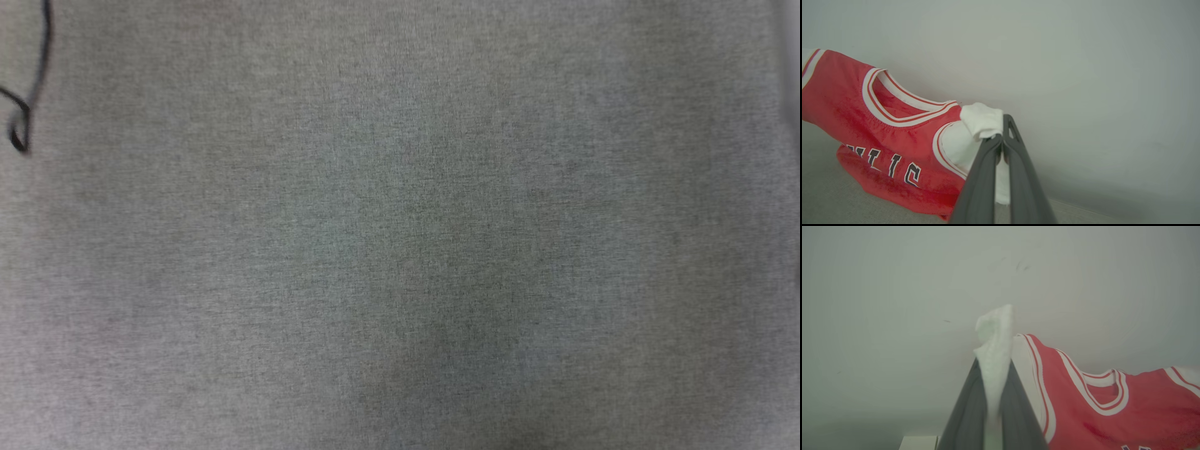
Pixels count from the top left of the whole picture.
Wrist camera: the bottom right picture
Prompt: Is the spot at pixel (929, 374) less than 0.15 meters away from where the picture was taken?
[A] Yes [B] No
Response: B

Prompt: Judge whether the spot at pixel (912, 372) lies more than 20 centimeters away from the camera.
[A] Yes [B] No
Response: A

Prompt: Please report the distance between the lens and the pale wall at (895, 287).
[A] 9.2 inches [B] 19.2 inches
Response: A

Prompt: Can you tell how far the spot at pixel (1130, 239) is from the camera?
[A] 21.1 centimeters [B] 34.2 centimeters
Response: A

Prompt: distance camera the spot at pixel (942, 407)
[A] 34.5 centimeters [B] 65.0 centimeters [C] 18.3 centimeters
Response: A

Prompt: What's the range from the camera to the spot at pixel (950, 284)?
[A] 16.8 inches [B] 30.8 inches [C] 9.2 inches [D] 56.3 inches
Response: C

